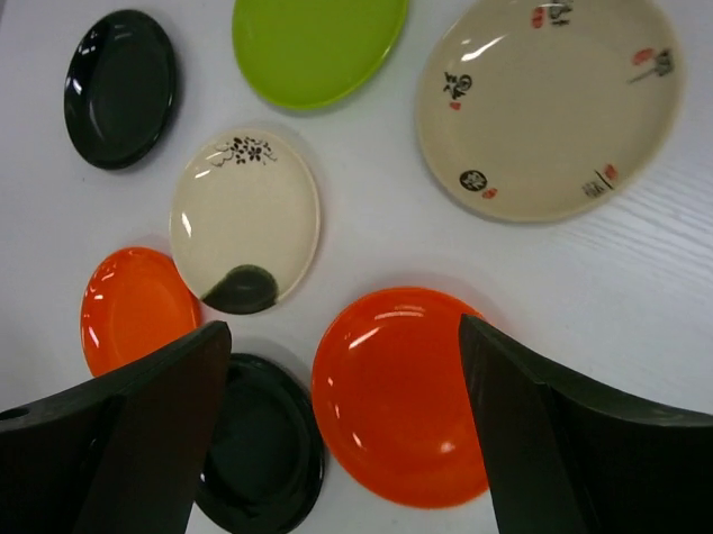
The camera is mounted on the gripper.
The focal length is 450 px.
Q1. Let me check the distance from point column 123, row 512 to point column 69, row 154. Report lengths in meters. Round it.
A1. 0.50

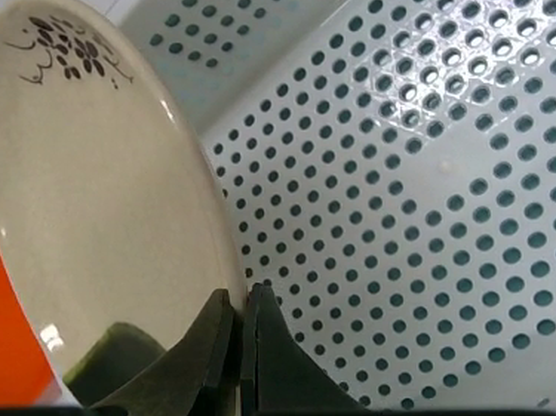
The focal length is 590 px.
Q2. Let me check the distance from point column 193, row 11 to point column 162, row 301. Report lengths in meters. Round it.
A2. 0.13

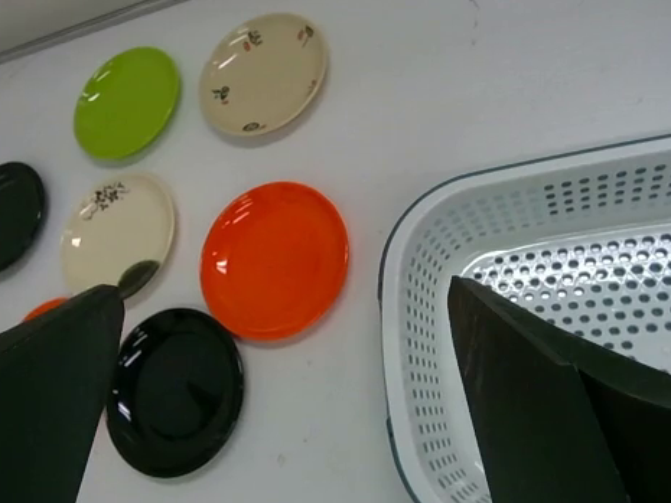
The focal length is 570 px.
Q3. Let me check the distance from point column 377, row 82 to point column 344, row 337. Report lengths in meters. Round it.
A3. 0.25

